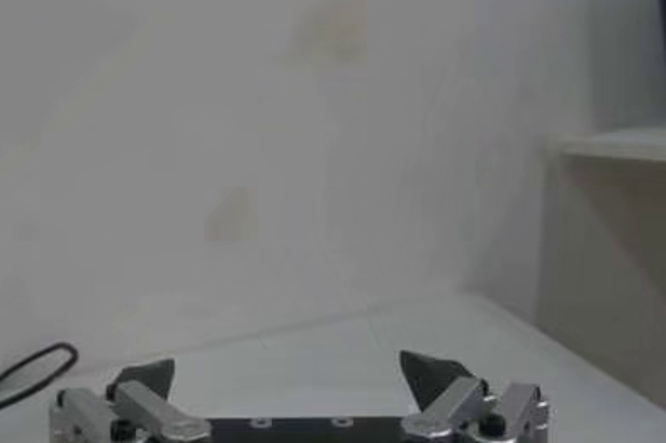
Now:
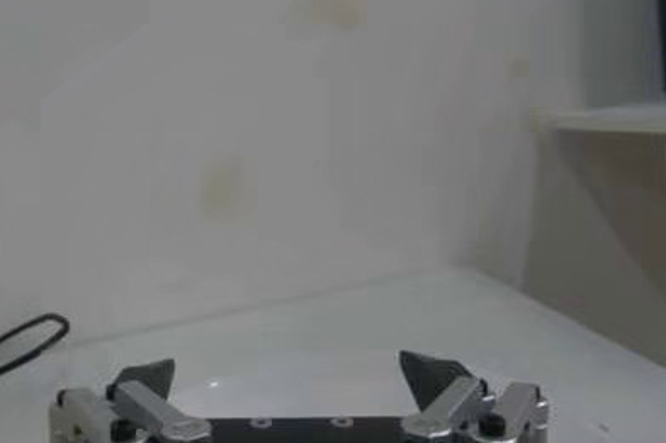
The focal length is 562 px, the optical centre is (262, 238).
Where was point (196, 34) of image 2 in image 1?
[199, 72]
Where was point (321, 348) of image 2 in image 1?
[321, 380]
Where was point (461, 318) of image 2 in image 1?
[462, 349]
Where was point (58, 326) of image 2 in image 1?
[68, 355]
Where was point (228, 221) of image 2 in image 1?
[234, 251]
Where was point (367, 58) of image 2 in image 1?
[368, 89]
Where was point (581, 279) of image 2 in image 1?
[597, 304]
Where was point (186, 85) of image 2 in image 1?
[190, 121]
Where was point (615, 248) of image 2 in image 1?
[632, 273]
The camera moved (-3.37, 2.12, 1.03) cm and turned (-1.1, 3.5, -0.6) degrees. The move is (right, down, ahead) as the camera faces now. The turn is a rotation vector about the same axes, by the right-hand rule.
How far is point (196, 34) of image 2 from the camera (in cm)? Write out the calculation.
Same point in image 1: (199, 72)
Lens distortion: small
Without the rotation = (199, 72) rotated by (1.1, -3.5, 0.6) degrees = (165, 58)
Parallax in x = 165 - 196 = -31 px
Pixels from centre = 165 - 262 = -97 px
Depth = (focal length * move right - pixels from centre * move ahead) / parallax = (562 * (-3.37) - (-97) * 1.03) / (-31) = (-1893.94 - (-99.91)) / (-31) = -1794.03 / (-31) = 57.9 cm
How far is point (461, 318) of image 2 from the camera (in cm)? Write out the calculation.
Same point in image 1: (462, 349)
Lens distortion: small
Without the rotation = (462, 349) rotated by (1.1, -3.5, 0.6) degrees = (422, 338)
Parallax in x = 422 - 461 = -39 px
Pixels from centre = 422 - 262 = 160 px
Depth = (focal length * move right - pixels from centre * move ahead) / parallax = (562 * (-3.37) - 160 * 1.03) / (-39) = (-1893.94 - 164.8) / (-39) = -2058.74 / (-39) = 52.8 cm
